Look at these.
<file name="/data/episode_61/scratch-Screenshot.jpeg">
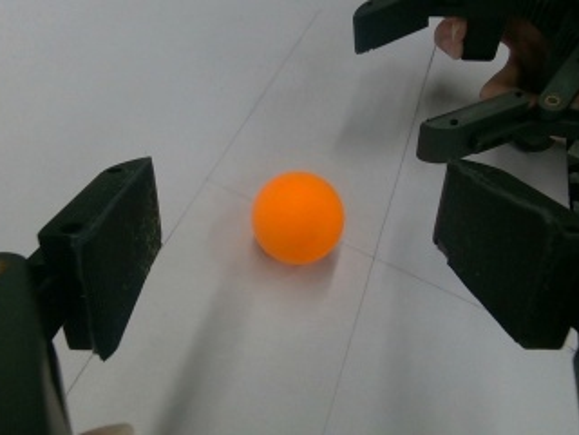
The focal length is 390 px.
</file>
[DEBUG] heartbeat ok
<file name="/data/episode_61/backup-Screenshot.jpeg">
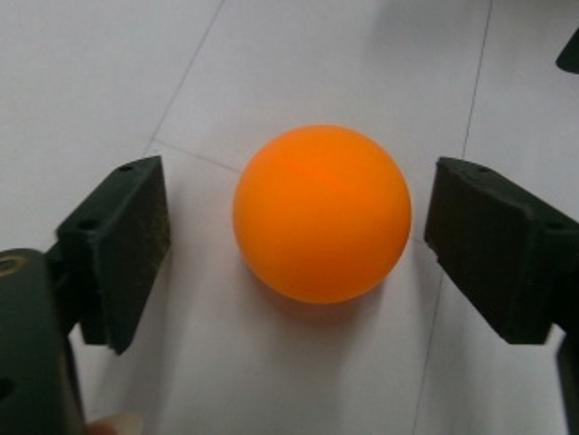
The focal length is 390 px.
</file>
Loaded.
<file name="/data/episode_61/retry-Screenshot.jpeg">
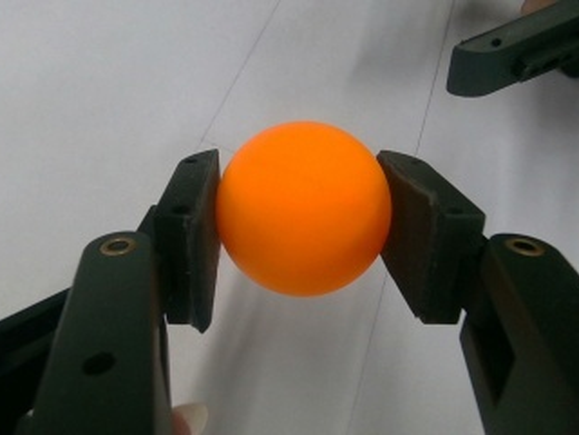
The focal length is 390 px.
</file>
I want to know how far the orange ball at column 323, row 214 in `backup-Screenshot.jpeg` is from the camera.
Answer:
Approximately 7.4 cm
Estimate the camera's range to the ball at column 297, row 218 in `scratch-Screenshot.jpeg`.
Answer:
Approximately 15.6 cm
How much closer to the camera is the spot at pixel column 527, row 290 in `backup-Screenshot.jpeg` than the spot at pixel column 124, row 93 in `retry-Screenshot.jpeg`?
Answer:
10.0 cm
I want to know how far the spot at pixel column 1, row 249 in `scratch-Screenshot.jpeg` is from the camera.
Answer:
Approximately 15.4 cm
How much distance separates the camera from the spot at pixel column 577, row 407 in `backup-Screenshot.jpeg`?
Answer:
Approximately 6.4 cm
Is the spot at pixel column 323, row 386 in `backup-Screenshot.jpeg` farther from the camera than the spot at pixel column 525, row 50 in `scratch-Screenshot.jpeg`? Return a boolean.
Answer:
False
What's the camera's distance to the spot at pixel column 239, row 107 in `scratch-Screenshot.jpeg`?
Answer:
Approximately 23.1 cm
